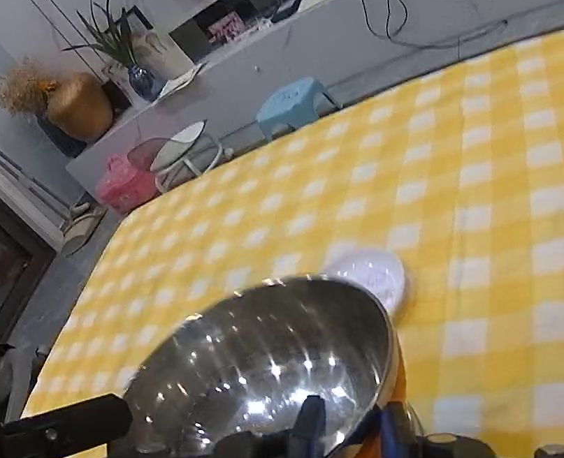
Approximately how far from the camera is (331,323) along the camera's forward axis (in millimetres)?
194

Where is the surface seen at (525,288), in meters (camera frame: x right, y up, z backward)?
(0.160, -0.037, -0.317)

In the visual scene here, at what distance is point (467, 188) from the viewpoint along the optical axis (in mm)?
424

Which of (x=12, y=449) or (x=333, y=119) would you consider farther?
(x=333, y=119)

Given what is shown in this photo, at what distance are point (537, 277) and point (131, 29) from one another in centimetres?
232.4

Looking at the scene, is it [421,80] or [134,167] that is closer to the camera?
[421,80]

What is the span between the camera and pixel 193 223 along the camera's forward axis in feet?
2.367

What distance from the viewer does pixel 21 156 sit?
2584mm

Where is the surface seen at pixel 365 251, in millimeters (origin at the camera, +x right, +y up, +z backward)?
(68, -18, -425)

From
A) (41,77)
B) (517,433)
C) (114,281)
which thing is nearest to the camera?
(517,433)

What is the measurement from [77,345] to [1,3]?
96.32 inches

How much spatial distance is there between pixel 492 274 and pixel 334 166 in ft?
0.911

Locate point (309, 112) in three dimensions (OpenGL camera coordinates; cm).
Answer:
(8.0, 36.7, -162.7)

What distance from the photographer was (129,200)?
228.5cm

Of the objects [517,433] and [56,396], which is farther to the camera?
[56,396]

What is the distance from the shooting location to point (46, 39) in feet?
7.869

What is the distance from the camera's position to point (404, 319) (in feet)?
1.202

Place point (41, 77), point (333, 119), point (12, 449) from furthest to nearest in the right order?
point (41, 77)
point (333, 119)
point (12, 449)

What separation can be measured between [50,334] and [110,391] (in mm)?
1726

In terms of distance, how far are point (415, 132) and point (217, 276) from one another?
0.867ft

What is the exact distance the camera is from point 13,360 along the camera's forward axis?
1818 mm

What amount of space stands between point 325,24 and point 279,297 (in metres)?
1.744

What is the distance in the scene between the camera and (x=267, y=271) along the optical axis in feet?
1.709
